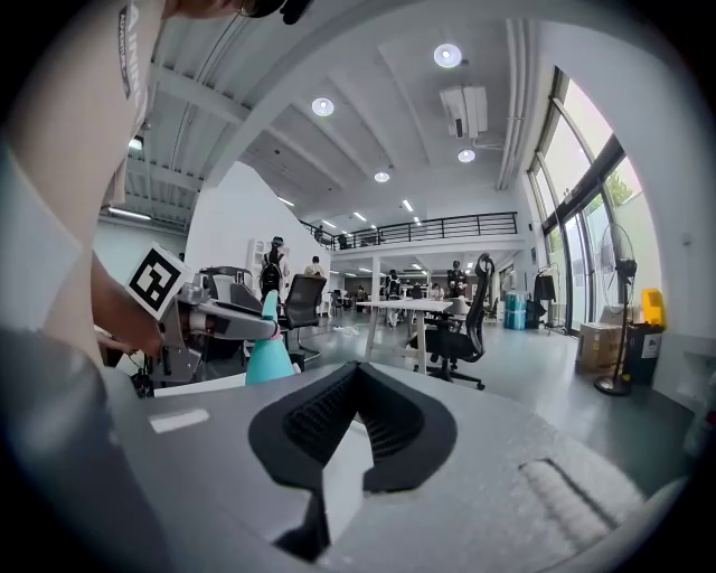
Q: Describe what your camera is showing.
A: A fisheye view past black gripper jaws shows a large, bright room with office chairs, a white table, several people, an upper railing, tall windows and a standing fan, while a person's arm and a device with a black-and-white square marker are close by on the left.
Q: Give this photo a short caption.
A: Gripper view of a busy open workspace
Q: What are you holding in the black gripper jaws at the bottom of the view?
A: Nothing that can be seen.
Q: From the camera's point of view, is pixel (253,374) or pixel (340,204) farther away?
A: pixel (340,204)
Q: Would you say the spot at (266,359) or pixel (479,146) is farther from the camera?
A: pixel (479,146)
